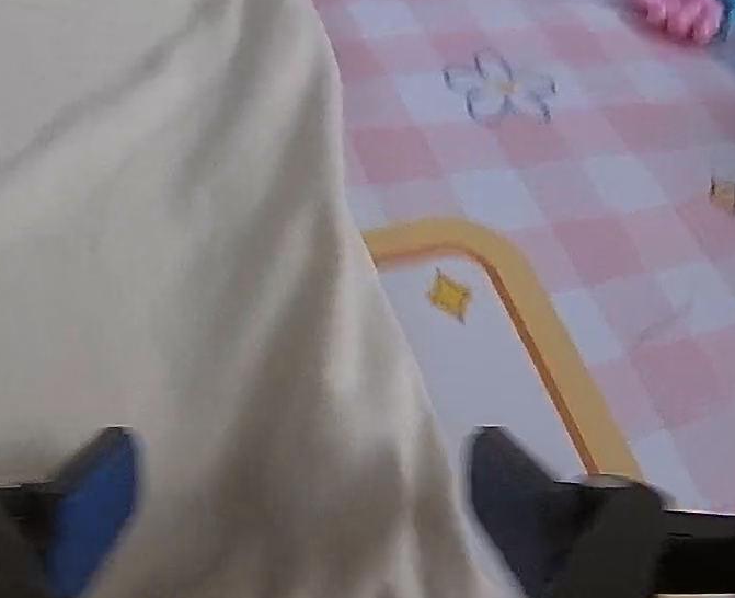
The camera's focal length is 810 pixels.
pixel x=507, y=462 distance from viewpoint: 11.9 centimetres
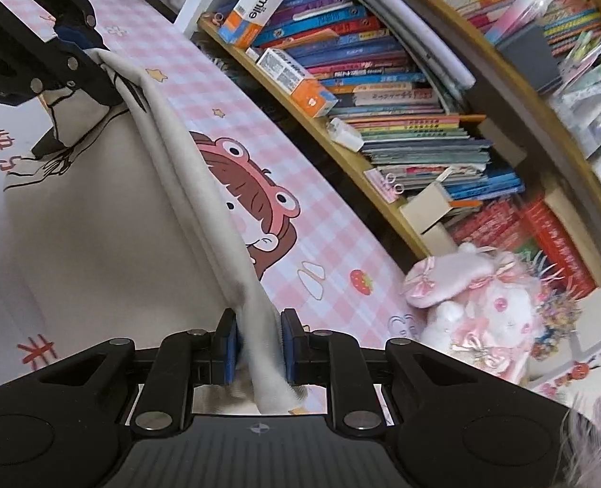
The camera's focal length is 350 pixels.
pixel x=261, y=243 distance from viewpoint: 37.1 centimetres
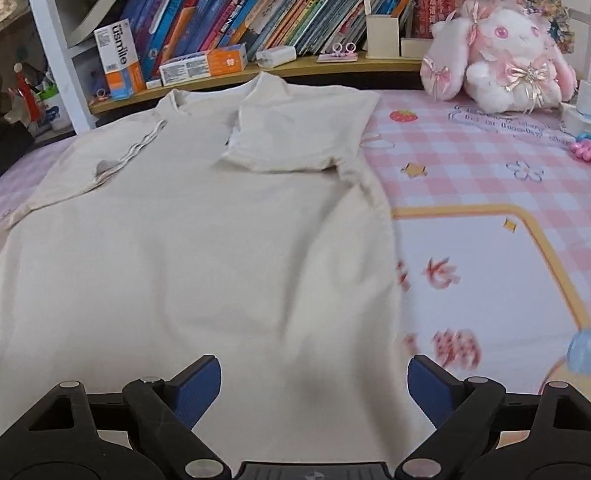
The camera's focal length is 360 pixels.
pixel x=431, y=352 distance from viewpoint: 20.0 centimetres
